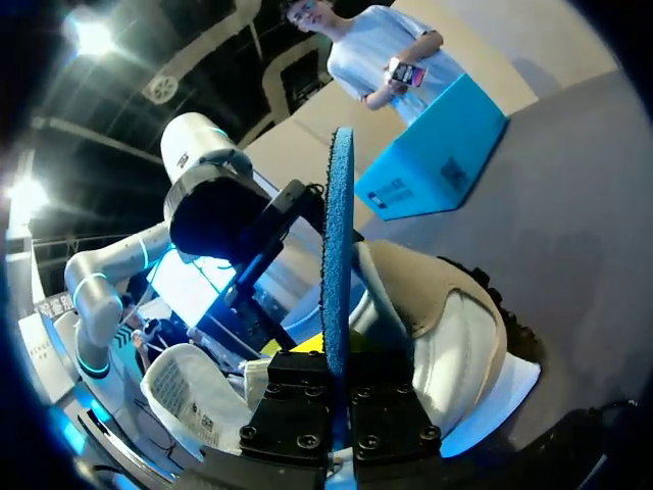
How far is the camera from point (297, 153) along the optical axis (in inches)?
70.91

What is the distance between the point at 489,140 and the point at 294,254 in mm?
1770

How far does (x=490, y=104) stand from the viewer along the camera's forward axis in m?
0.29

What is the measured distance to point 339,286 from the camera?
72mm

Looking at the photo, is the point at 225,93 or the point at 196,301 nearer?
the point at 196,301

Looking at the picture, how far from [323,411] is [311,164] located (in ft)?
6.47

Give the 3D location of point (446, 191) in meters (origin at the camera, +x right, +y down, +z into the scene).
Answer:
(0.159, -0.091, 0.290)

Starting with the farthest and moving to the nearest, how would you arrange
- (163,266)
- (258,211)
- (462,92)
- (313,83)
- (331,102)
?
(313,83) > (331,102) > (163,266) > (462,92) > (258,211)

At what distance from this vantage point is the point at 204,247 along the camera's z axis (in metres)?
0.14

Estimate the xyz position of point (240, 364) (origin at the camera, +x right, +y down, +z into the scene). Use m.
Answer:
(-1.153, 1.299, 2.011)

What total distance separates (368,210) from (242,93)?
395.6 centimetres

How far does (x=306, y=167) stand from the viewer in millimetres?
1805

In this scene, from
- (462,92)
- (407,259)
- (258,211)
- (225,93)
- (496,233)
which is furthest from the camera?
(225,93)

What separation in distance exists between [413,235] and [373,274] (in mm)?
321

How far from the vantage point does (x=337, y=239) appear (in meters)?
0.07

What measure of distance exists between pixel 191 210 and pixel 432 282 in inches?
5.67

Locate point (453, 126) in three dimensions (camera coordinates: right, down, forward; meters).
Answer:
(0.189, -0.211, 0.281)

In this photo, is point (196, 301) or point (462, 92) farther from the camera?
point (196, 301)

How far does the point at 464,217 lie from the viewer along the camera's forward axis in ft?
0.86

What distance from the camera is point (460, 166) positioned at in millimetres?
287

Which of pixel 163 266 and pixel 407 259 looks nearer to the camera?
pixel 407 259

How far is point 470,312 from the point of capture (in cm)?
7.0

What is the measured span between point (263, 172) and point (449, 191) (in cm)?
173.2
